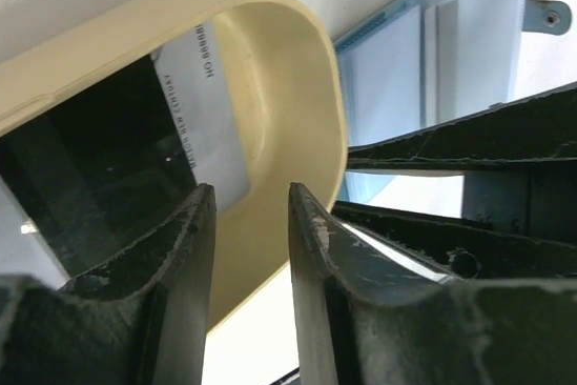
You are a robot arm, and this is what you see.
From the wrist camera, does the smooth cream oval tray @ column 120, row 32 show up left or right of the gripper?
left
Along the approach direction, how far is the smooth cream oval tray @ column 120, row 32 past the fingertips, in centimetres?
1.5 cm
